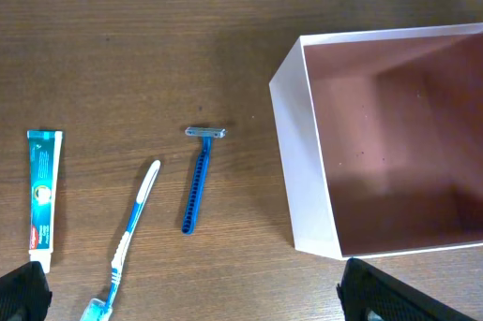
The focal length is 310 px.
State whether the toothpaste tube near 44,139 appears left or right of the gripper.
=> left
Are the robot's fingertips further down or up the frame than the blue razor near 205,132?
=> Down.
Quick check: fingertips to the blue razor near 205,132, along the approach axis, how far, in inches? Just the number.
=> 9.5
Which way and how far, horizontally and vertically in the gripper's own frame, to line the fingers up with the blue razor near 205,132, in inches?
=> right by 0.4; down by 1.4
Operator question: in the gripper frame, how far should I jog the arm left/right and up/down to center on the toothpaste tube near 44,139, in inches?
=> left by 6.3; down by 1.6
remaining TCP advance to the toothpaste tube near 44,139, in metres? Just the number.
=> 0.228
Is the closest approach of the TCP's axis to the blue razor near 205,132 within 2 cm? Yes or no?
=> No.
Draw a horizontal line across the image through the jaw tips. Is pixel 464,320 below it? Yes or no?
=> Yes.
